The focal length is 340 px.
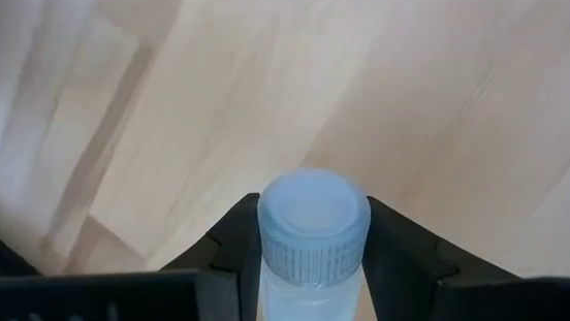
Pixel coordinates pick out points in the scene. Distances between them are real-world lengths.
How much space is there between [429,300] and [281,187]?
1.90 inches

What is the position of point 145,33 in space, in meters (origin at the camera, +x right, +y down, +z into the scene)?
(-0.074, -0.067, 0.174)

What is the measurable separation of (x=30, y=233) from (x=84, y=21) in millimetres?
141

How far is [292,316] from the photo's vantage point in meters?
0.101

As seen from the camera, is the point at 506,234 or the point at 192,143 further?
the point at 192,143

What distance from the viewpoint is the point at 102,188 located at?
195mm

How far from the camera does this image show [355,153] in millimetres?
155

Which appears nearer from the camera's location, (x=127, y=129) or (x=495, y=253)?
(x=495, y=253)

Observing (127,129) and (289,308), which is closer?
(289,308)

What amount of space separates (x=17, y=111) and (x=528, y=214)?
282 millimetres

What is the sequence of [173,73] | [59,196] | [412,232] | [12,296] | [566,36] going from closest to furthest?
1. [12,296]
2. [412,232]
3. [566,36]
4. [173,73]
5. [59,196]

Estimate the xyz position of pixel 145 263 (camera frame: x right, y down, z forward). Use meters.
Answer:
(-0.082, 0.060, 0.195)

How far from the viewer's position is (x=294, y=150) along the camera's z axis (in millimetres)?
162

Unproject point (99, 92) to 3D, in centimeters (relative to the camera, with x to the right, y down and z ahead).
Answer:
(-10.5, -3.9, 18.7)

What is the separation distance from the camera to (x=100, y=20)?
0.180 metres

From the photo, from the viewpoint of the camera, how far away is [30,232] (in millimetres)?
215

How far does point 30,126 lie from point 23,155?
0.020 metres

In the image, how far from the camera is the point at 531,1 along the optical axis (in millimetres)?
129

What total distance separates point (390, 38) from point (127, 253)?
0.184 meters

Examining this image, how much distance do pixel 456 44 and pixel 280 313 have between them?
125 millimetres

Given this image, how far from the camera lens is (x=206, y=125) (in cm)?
17.2

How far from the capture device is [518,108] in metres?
0.135

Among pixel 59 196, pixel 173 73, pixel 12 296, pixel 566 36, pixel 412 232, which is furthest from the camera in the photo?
pixel 59 196
